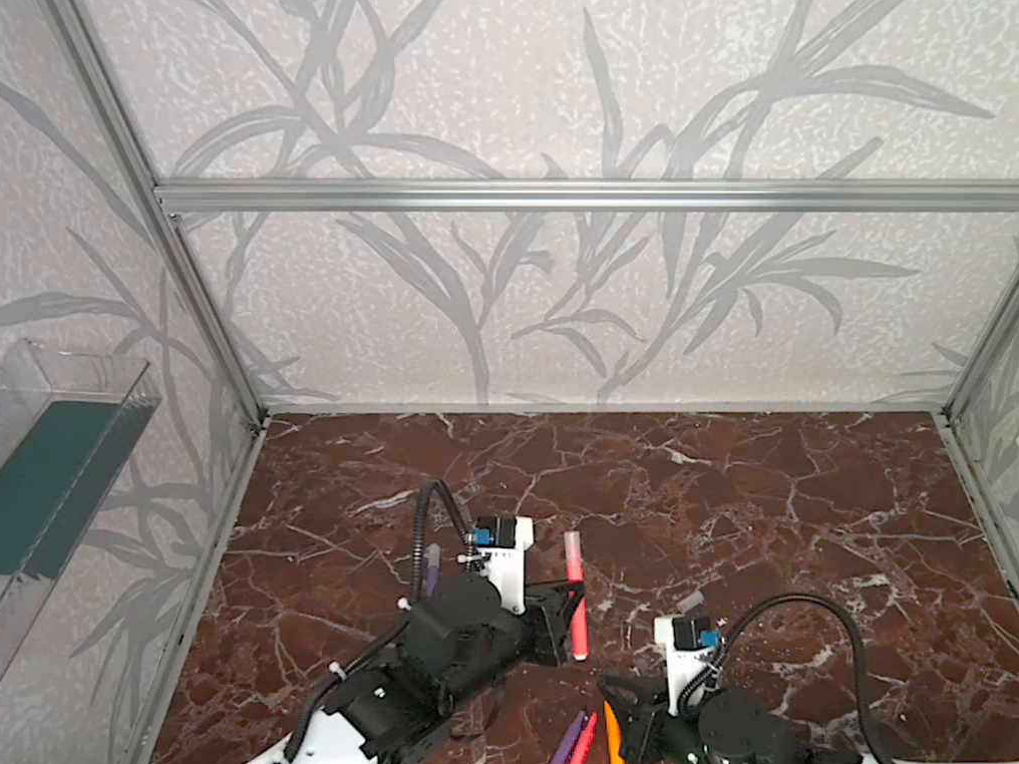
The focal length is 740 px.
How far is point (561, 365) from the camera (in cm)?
122.1
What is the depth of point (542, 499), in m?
1.123
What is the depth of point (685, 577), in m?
1.039
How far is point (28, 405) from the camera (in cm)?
77.2
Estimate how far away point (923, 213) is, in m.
1.019
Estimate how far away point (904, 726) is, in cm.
90.0
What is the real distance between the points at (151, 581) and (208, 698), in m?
0.194
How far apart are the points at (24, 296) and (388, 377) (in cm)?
52.7
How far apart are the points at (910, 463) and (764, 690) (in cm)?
47.9
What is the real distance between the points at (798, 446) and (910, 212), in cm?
37.6
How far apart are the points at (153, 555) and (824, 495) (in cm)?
96.8
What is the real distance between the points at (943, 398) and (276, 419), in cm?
113.7
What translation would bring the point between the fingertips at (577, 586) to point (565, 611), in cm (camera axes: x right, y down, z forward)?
-1.2, 2.1, -2.8
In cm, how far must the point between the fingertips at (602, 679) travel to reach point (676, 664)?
10.9
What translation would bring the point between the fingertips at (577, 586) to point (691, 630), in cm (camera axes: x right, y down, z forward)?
10.7, 2.9, -8.2
